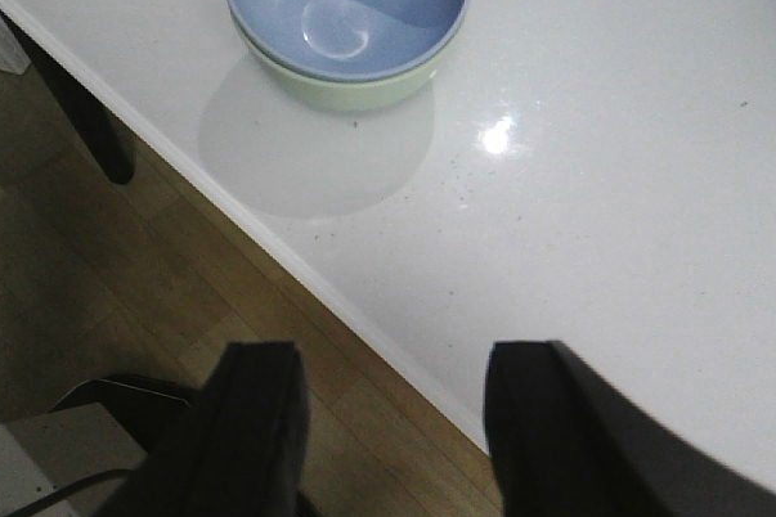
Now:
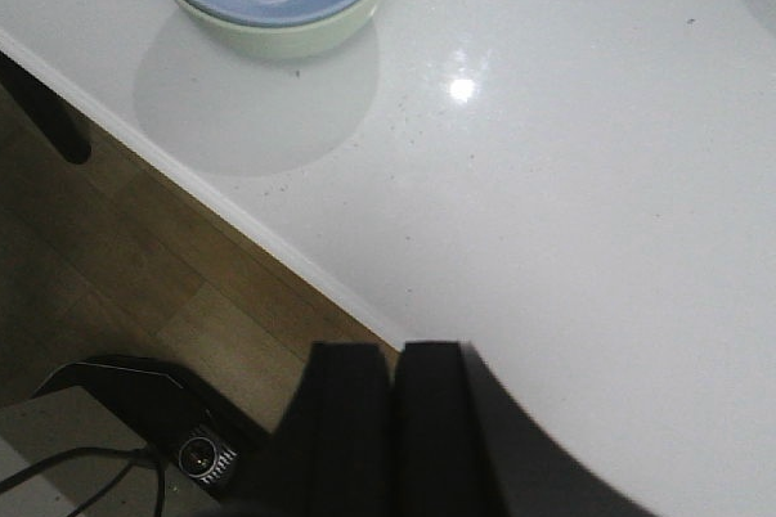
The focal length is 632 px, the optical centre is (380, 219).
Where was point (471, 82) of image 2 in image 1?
[523, 146]
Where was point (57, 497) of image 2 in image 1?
[70, 514]
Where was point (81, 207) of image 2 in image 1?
[119, 226]
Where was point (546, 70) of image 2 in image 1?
[597, 140]
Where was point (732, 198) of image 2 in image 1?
out of view
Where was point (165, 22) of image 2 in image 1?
[234, 66]
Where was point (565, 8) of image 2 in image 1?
[619, 82]
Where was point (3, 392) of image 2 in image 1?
[22, 402]
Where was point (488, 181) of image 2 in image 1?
[533, 244]
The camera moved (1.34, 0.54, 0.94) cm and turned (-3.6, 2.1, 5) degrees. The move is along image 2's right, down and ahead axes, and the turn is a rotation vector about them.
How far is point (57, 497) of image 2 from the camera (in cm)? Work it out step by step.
In image 1: (70, 514)
Lens distortion: small
With the camera's turn undone = (70, 514) rotated by (3.6, -2.1, -5) degrees = (75, 498)
Disparity in x = 75 − 57 = 18 px
Pixels from centre = 75 − 380 = -305 px
Depth = (focal length × move right − pixels from centre × move ahead) / disparity = (632 × 1.34 − (-305) × 0.94) / 18 = (846.88 − (-286.7)) / 18 = 1133.58 / 18 = 63.0 cm
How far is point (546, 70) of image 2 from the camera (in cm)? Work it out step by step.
In image 1: (597, 140)
Lens distortion: small
With the camera's turn undone = (597, 140) rotated by (3.6, -2.1, -5) degrees = (564, 83)
Disparity in x = 564 − 546 = 18 px
Pixels from centre = 564 − 380 = 184 px
Depth = (focal length × move right − pixels from centre × move ahead) / disparity = (632 × 1.34 − 184 × 0.94) / 18 = (846.88 − 172.96) / 18 = 673.92 / 18 = 37.4 cm
